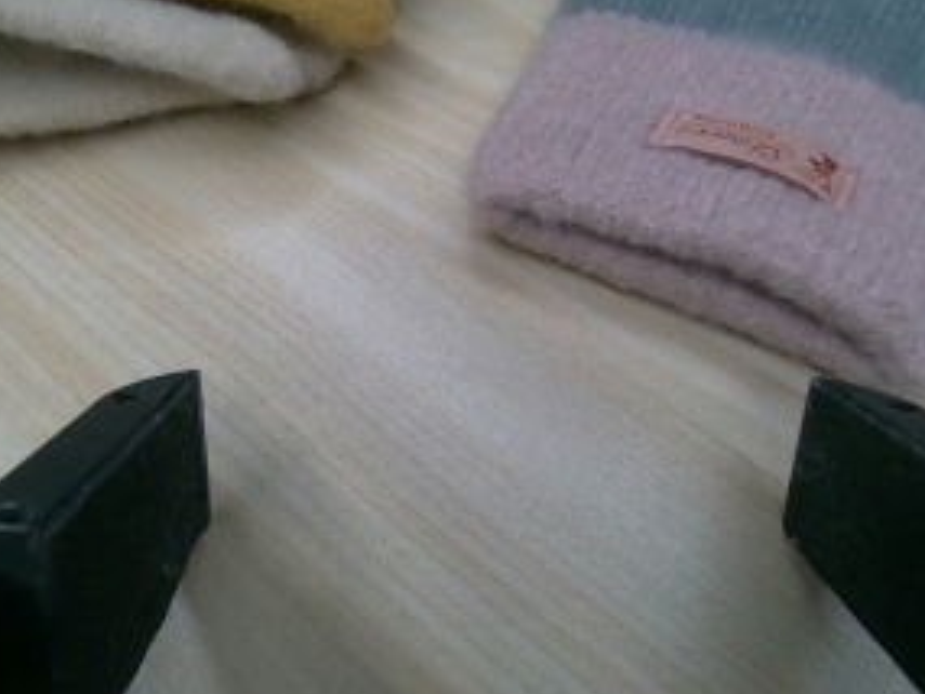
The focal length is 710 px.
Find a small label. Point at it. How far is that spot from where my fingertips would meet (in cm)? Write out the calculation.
Where the fingertips would meet: pixel (483, 397), depth ≈ 11.2 cm
Small label: pixel (735, 141), depth ≈ 11.2 cm
Forward = object depth - fingertip depth = 11.2 - 11.2 = 0.0 cm
Right of the fingertips ≈ 4.0 cm
Down from the fingertips ≈ -4.1 cm
Distance = sqrt(forward^2 + right^2 + down^2) = sqrt(0.0^2 + 4.0^2 + (-4.1)^2) = 5.7 cm
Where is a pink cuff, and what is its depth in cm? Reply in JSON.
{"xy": [855, 287], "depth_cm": 9.9}
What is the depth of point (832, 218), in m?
0.104
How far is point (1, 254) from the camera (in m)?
0.124
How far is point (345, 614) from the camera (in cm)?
9.5
